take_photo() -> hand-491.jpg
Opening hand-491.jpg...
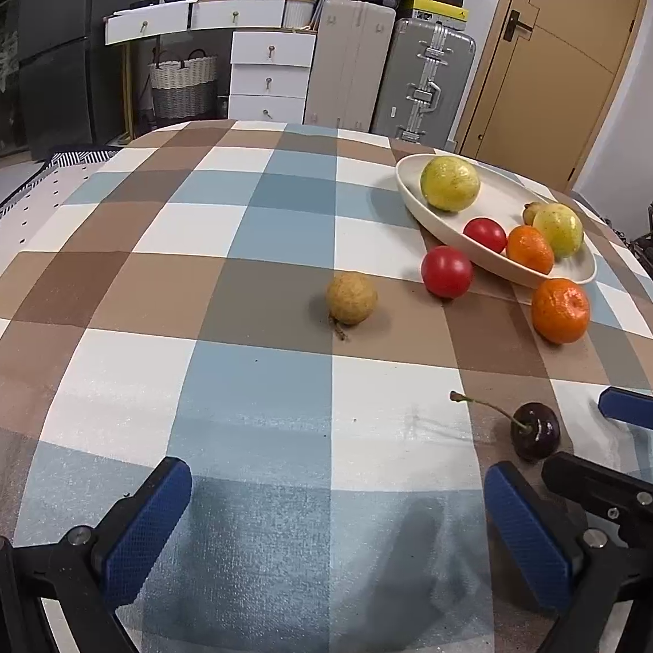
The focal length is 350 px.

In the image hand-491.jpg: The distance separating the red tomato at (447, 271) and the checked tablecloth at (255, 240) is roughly 0.119 m.
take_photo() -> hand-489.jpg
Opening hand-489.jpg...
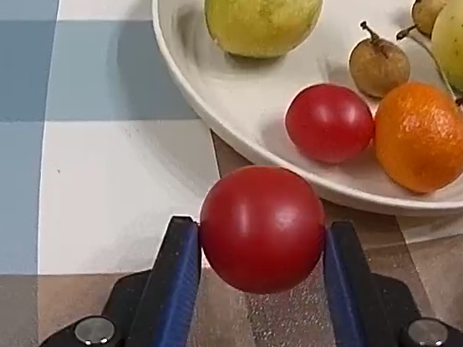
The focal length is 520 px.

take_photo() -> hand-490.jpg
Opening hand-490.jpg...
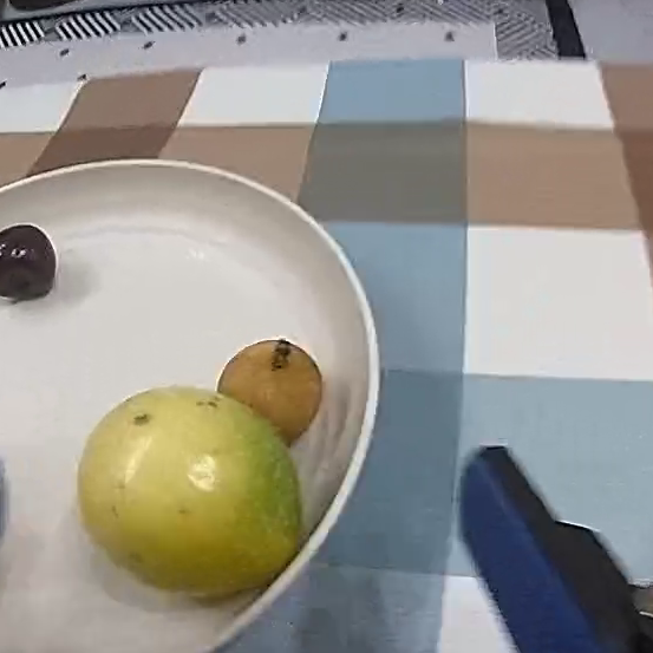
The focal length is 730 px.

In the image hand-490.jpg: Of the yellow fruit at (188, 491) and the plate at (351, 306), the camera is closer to the yellow fruit.
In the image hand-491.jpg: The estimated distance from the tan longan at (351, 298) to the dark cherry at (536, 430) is 0.104 m.
